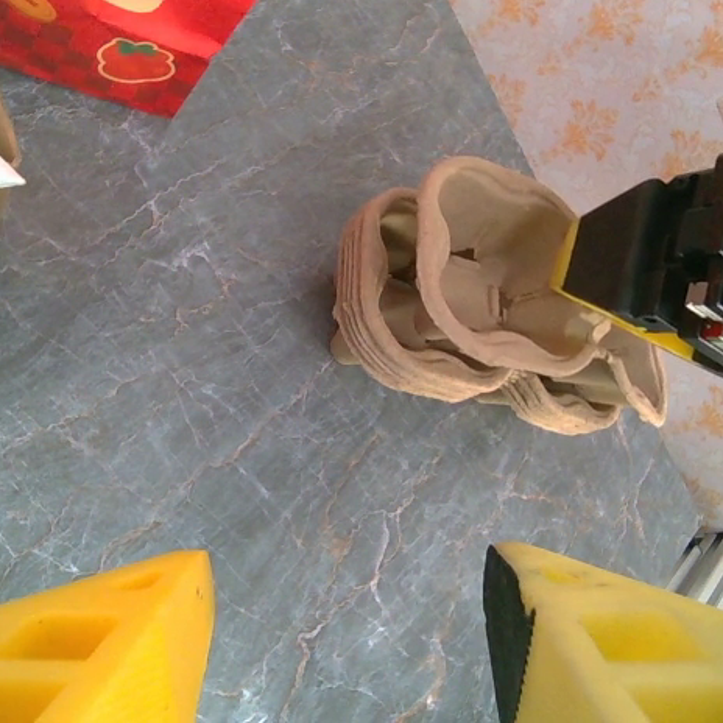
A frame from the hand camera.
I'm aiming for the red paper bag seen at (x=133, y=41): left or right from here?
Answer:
Left
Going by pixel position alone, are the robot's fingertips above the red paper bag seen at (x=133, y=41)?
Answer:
No
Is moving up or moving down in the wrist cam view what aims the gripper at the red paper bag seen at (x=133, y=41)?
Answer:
Up
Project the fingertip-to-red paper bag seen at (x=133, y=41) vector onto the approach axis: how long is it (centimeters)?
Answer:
23.2 centimeters
